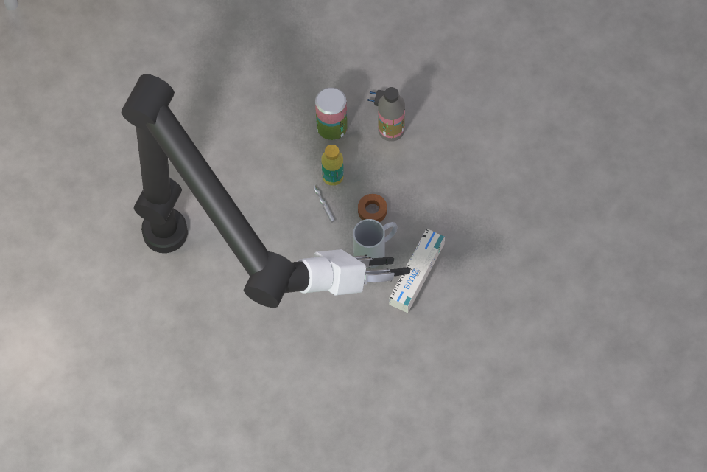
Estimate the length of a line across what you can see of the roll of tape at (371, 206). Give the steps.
Actual span ≈ 6.2 cm
Opposite edges: (358, 205), (387, 209)
Apparent span = sqrt((387 - 358)^2 + (209 - 205)^2) = 29 px
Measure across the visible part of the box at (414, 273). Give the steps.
Actual span ≈ 18.4 cm
Opposite edges: (397, 307), (436, 233)
Apparent span = sqrt((436 - 397)^2 + (307 - 233)^2) = 84 px
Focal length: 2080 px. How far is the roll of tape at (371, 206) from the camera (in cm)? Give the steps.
Depth = focal length * actual span / apparent span = 2080 * 6.2 / 29 = 444.7 cm
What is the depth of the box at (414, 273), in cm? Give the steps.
Depth = focal length * actual span / apparent span = 2080 * 18.4 / 84 = 455.6 cm
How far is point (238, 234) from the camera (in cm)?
383.7
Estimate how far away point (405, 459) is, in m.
4.18
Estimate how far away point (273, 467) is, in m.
4.18
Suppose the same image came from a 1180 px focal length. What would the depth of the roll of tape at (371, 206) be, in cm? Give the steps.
Depth = focal length * actual span / apparent span = 1180 * 6.2 / 29 = 252.3 cm
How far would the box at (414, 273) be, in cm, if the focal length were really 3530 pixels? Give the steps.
Depth = focal length * actual span / apparent span = 3530 * 18.4 / 84 = 773.2 cm
